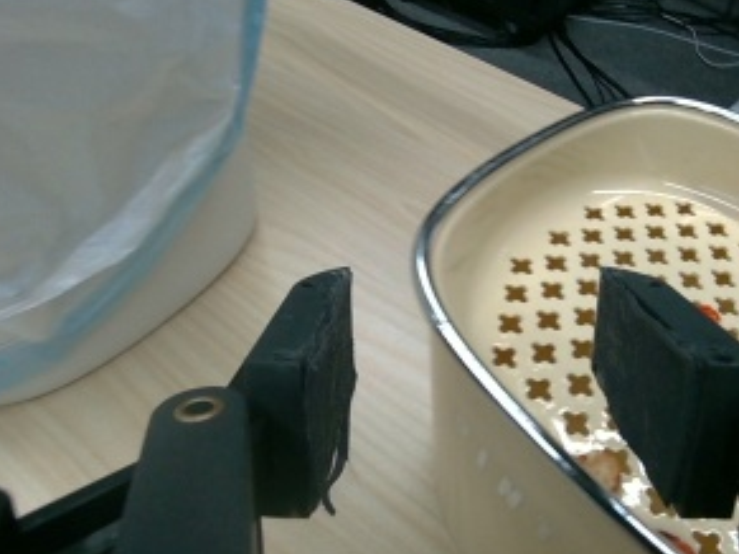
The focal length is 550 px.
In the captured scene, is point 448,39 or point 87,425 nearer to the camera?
point 87,425

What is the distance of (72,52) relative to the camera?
149 mm

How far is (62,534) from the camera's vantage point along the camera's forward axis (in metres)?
0.064

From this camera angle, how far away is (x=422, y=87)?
1.355ft

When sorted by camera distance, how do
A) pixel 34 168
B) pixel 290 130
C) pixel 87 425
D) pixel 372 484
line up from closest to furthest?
pixel 34 168 → pixel 372 484 → pixel 87 425 → pixel 290 130

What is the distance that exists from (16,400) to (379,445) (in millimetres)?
156

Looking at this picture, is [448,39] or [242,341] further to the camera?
[448,39]

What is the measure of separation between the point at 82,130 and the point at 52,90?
0.052 feet

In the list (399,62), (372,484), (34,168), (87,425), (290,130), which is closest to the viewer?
(34,168)

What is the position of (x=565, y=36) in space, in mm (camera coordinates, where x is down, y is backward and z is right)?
(-765, -1688, 623)

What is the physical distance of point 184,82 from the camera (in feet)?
0.592

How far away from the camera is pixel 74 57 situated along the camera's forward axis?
150 mm

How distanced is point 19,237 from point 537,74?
1.622 meters

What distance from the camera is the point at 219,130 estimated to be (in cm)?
20.5

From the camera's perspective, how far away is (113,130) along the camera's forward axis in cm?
17.4

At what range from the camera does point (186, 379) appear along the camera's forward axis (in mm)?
261

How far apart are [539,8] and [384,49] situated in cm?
136.6

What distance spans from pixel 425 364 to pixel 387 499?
65 mm

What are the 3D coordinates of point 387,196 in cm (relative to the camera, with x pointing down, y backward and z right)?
(-4.9, -33.7, 1.2)

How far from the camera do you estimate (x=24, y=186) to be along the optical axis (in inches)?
6.65

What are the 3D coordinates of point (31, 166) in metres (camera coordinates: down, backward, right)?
(-0.032, -0.166, -0.095)

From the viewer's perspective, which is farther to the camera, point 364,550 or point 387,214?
point 387,214
